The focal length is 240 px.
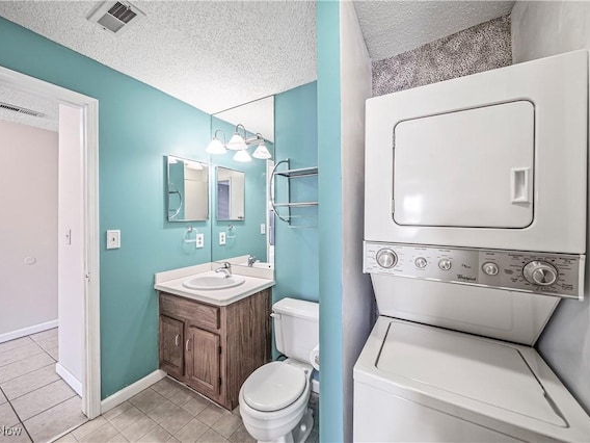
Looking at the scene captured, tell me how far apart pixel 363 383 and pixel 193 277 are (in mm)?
1912

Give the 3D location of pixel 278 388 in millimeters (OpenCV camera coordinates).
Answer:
(-91, 967, 1380)

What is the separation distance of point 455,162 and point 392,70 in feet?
3.37

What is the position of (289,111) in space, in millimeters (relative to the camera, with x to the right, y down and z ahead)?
(-46, -932, 2030)

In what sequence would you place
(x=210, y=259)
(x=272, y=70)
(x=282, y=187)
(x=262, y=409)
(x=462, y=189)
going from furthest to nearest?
(x=210, y=259) > (x=282, y=187) > (x=272, y=70) > (x=262, y=409) > (x=462, y=189)

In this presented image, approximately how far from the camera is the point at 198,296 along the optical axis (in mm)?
1735

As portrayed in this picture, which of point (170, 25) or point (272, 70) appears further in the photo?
point (272, 70)

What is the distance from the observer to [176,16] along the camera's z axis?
4.26ft

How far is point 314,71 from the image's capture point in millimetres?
1768

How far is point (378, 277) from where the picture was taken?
105cm

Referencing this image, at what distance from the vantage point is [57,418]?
1.64 meters

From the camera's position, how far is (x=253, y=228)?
7.58 feet

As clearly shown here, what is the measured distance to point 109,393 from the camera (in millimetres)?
1735

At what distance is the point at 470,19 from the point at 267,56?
1.16 meters

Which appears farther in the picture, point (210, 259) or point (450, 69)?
point (210, 259)

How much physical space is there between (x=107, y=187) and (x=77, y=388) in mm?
1602

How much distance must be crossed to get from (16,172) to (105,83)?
84.6 inches

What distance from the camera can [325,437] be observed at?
0.92 meters

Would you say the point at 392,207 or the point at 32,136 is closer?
the point at 392,207

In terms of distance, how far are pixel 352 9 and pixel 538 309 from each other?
1.42m

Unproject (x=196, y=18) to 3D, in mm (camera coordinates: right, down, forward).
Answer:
(-536, -1112, 1310)

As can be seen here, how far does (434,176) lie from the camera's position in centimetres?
80

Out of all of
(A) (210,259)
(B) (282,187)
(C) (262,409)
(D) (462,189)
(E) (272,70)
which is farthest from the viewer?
(A) (210,259)
